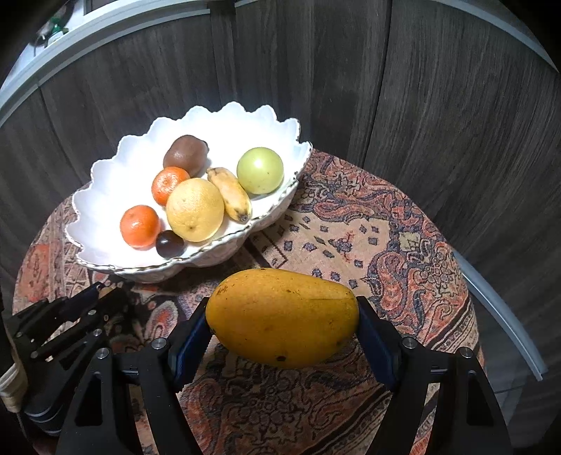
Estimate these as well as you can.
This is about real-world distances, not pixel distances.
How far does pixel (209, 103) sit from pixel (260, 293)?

53.0 cm.

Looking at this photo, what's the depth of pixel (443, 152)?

19.4 cm.

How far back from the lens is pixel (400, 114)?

21.2 cm.

